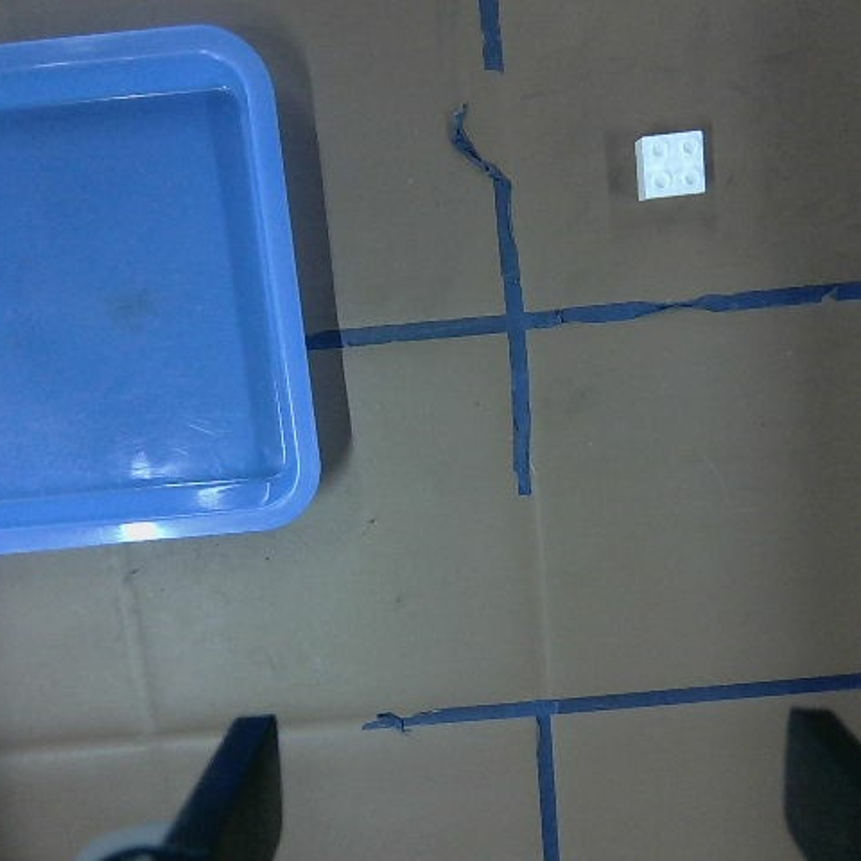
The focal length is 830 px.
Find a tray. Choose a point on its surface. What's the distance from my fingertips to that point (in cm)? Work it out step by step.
Where the fingertips would meet: pixel (529, 736), depth ~ 16.0 cm
Tray: pixel (300, 357), depth ~ 45.0 cm
Ahead = object depth - fingertip depth = 45.0 - 16.0 = 29.0 cm
Right of the fingertips ~ -10.5 cm
Down from the fingertips ~ -9.6 cm
Straight-line distance = sqrt(ahead**2 + right**2 + down**2) = sqrt(29.0**2 + (-10.5)**2 + (-9.6)**2) = 32.3 cm
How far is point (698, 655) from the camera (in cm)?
51.3
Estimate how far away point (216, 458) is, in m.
0.487
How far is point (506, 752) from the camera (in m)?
0.525
